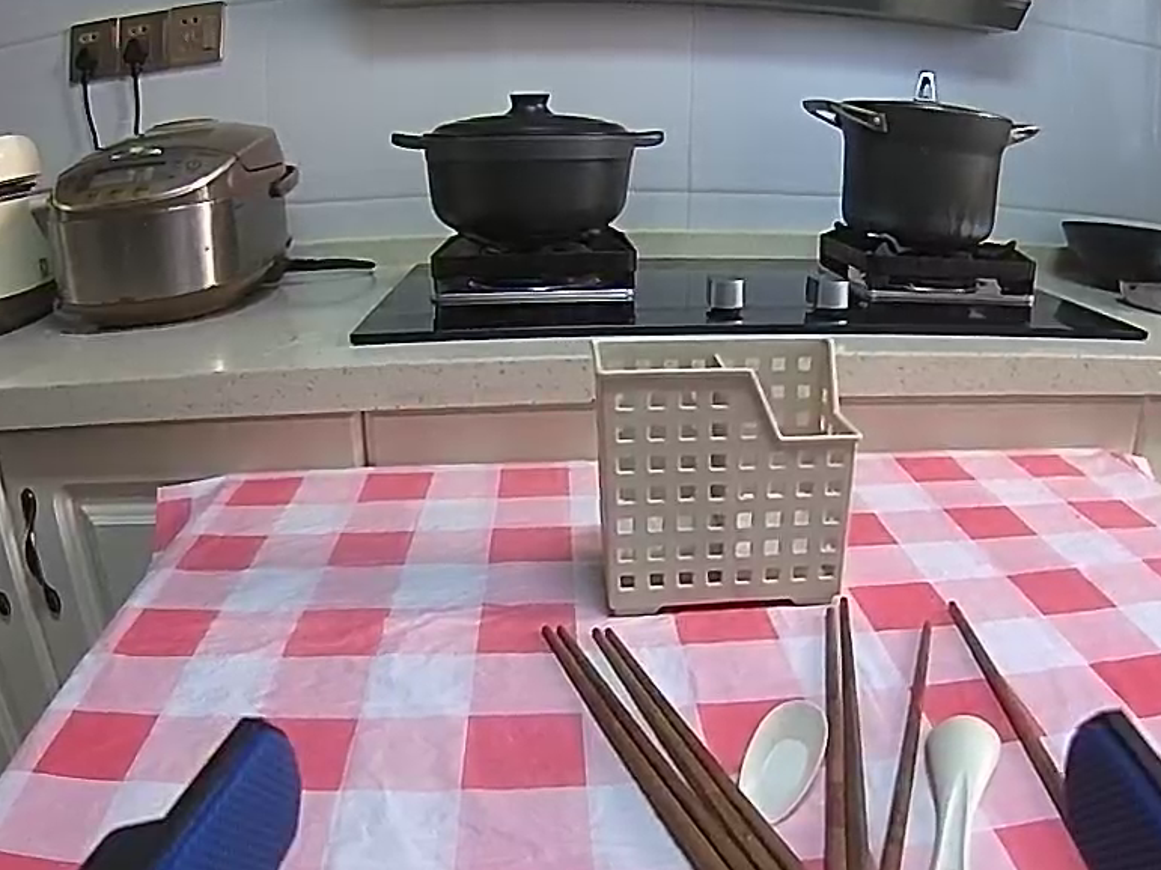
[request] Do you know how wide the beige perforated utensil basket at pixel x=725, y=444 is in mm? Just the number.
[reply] 144
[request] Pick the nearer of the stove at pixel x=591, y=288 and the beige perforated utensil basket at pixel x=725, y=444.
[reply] beige perforated utensil basket
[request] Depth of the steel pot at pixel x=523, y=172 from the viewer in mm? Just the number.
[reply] 904
